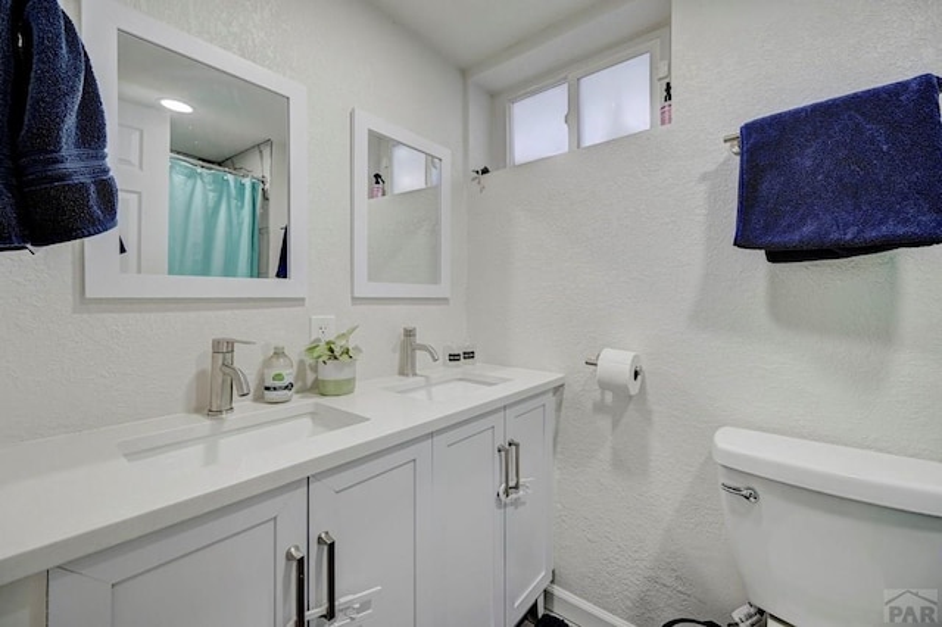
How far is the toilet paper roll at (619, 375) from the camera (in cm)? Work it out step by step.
Endpoints: (619, 349), (619, 393)
Real span: about 15.2 cm
Span in the image = 393 - 349 = 44 px
Focal length: about 390 px
Depth = focal length * real span / span in the image = 390 * 15.2 / 44 = 134.7 cm
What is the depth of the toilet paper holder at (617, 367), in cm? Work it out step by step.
Endpoints: (585, 364), (642, 367)
Real span: about 20.8 cm
Span in the image = sqrt((642 - 585)^2 + (367 - 364)^2) = 57 px
Depth = focal length * real span / span in the image = 390 * 20.8 / 57 = 142.3 cm
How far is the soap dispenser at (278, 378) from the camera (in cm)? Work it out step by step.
Endpoints: (277, 345), (277, 403)
Real span: about 16.6 cm
Span in the image = 403 - 345 = 58 px
Depth = focal length * real span / span in the image = 390 * 16.6 / 58 = 111.6 cm
